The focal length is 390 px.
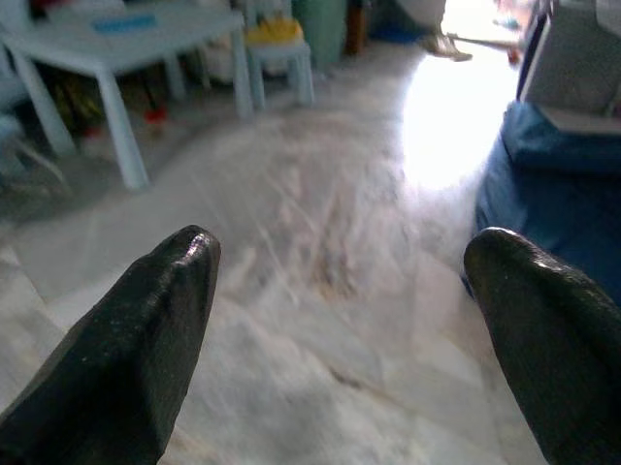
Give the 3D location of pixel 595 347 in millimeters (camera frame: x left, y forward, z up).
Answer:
(-45, 61, -19)

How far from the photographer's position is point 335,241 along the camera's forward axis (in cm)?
118.5

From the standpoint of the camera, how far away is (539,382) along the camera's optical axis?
74 mm

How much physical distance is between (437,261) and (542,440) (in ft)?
3.654

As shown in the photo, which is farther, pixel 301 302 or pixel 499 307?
pixel 301 302

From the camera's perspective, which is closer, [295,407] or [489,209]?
[295,407]

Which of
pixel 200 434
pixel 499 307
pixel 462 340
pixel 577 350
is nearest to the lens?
pixel 577 350

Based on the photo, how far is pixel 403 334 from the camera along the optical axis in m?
0.971

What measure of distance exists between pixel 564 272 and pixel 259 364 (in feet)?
2.963

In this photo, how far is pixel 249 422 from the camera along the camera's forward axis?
82.4cm

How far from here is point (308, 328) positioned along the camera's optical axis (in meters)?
0.973

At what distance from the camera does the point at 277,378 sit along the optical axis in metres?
0.888

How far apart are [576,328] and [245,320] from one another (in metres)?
0.968

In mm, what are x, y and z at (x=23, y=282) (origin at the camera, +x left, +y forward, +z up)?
(768, 1045, -146)

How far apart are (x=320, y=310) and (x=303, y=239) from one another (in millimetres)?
254

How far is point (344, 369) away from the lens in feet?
2.971

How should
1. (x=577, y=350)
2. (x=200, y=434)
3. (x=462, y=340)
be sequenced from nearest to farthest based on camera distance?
1. (x=577, y=350)
2. (x=200, y=434)
3. (x=462, y=340)

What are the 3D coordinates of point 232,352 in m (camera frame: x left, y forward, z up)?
(0.185, 0.925, -0.294)

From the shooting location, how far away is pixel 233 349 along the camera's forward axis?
93.1 centimetres

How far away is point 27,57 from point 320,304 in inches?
46.95

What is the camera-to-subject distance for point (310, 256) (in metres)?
1.142

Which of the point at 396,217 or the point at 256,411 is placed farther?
the point at 396,217

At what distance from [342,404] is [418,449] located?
0.177m
